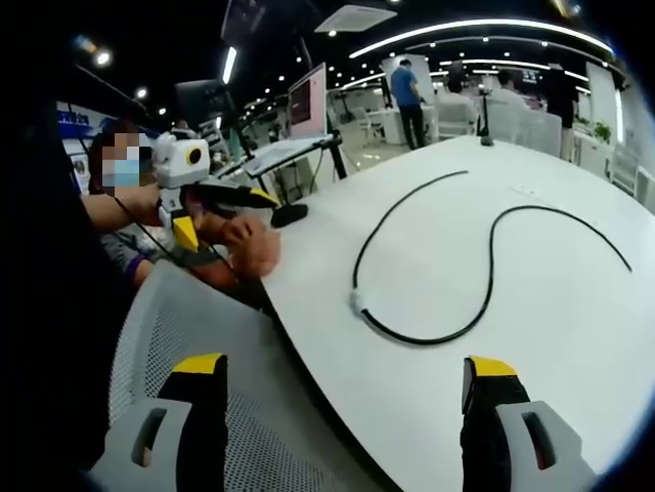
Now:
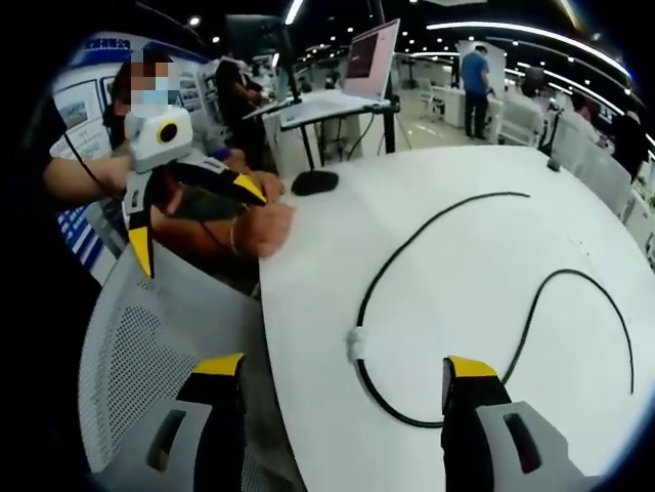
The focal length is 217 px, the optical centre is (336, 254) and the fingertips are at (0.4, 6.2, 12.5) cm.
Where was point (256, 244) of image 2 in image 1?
[257, 265]
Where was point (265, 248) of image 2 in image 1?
[264, 267]
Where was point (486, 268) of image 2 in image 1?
[443, 227]
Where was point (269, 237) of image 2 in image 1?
[266, 256]
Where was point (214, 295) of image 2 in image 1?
[231, 307]
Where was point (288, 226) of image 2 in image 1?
[278, 246]
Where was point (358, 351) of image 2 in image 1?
[360, 304]
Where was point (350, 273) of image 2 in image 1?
[337, 261]
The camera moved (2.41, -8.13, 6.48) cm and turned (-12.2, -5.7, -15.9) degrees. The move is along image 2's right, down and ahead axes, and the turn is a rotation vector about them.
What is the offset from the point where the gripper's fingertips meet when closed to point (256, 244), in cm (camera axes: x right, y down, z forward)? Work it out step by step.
Same point in image 1: (257, 265)
Lens distortion: small
With the camera's turn undone = (257, 265) rotated by (12.2, 5.7, 15.9) degrees = (285, 200)
Disparity in y = 200 - 244 = -44 px
Pixels from centre = 200 - 254 = -54 px
Depth = (focal length * move down - pixels from centre * move ahead) / disparity = (217 * (-8.13) - (-54) * 6.48) / (-44) = (-1764.21 - (-349.92)) / (-44) = -1414.29 / (-44) = 32.1 cm
Right of the camera: about -12.4 cm
Down from the camera: about -1.6 cm
From the fingertips = (right, down, depth) - fingertips = (-12.4, -1.6, 32.1) - (0.4, 6.2, 12.5) = (-12.8, -7.8, 19.6) cm
Between the fingers? no
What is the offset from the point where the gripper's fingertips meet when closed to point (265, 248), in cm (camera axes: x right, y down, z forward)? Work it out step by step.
Same point in image 1: (264, 267)
Lens distortion: small
With the camera's turn undone = (264, 267) rotated by (12.2, 5.7, 15.9) degrees = (292, 204)
Disparity in y = 204 - 248 = -44 px
Pixels from centre = 204 - 254 = -50 px
Depth = (focal length * move down - pixels from centre * move ahead) / disparity = (217 * (-8.13) - (-50) * 6.48) / (-44) = (-1764.21 - (-324)) / (-44) = -1440.21 / (-44) = 32.7 cm
Right of the camera: about -11.1 cm
Down from the camera: about -1.0 cm
From the fingertips = (right, down, depth) - fingertips = (-11.1, -1.0, 32.7) - (0.4, 6.2, 12.5) = (-11.5, -7.2, 20.2) cm
Between the fingers? no
